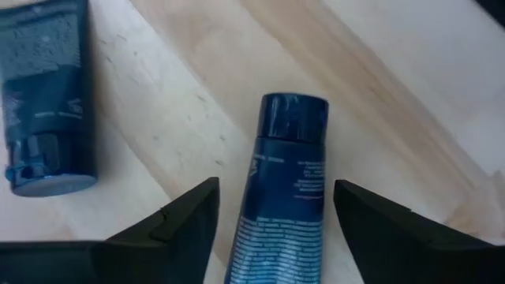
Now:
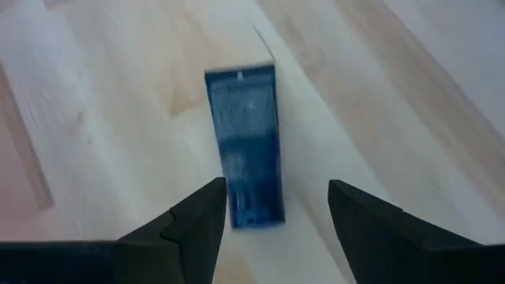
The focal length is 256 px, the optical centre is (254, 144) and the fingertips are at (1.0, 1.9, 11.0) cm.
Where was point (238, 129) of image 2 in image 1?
[24, 68]
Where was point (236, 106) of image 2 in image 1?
[25, 41]
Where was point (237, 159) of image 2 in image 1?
[17, 102]
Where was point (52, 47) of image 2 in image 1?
out of view
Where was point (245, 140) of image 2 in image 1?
[30, 79]
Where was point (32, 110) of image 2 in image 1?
out of view
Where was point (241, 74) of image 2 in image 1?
[40, 7]
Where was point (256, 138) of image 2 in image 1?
[48, 75]
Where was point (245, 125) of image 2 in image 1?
[34, 61]
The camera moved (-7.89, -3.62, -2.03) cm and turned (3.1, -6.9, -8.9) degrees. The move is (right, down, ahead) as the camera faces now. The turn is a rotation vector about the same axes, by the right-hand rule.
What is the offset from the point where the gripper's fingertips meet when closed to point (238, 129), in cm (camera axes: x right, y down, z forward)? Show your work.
In image 1: (24, 68)
Lens distortion: small
Without the rotation = (24, 68) rotated by (-3.1, 6.9, 8.9) degrees = (89, 60)
Disparity in x = 89 − 238 = -149 px
Pixels from centre = 89 − 254 = -165 px
Depth = (focal length × move right − pixels from centre × move ahead) ÷ disparity = (256 × (-7.89) − (-165) × (-2.03)) ÷ (-149) = (-2019.84 − 334.95) ÷ (-149) = -2354.79 ÷ (-149) = 15.8 cm
Right of the camera = (x − centre x) × depth ÷ focal length = (238 − 254) × 15.8 ÷ 256 = -1.0 cm
Down from the camera = (y − centre y) × depth ÷ focal length = (129 − 144) × 15.8 ÷ 256 = -0.9 cm
From the fingertips = (right, down, depth) − fingertips = (-1.0, -0.9, 15.8) − (1.0, 1.9, 11.0) = (-2.0, -2.8, 4.8) cm
Between the fingers? no
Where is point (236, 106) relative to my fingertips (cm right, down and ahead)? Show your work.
In image 1: (25, 41)
Lens distortion: small
Without the rotation = (25, 41) rotated by (-3.1, 6.9, 8.9) degrees = (94, 37)
Disparity in x = 94 − 236 = -142 px
Pixels from centre = 94 − 254 = -160 px
Depth = (focal length × move right − pixels from centre × move ahead) ÷ disparity = (256 × (-7.89) − (-160) × (-2.03)) ÷ (-142) = (-2019.84 − 324.8) ÷ (-142) = -2344.64 ÷ (-142) = 16.5 cm
Right of the camera = (x − centre x) × depth ÷ focal length = (236 − 254) × 16.5 ÷ 256 = -1.2 cm
Down from the camera = (y − centre y) × depth ÷ focal length = (106 − 144) × 16.5 ÷ 256 = -2.4 cm
From the fingertips = (right, down, depth) − fingertips = (-1.2, -2.4, 16.5) − (1.0, 1.9, 11.0) = (-2.2, -4.3, 5.5) cm
Between the fingers? no
